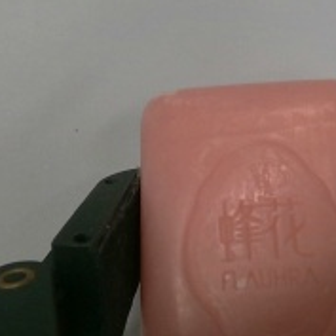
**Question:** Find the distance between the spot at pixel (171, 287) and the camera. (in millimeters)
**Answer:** 76

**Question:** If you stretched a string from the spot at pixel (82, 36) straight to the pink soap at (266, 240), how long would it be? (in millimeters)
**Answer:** 95

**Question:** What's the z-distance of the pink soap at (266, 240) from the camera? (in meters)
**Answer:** 0.075

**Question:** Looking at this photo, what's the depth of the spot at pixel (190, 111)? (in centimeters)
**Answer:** 8.4

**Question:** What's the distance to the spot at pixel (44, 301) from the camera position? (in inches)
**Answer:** 2.4

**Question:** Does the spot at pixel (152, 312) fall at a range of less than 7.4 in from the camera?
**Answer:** yes

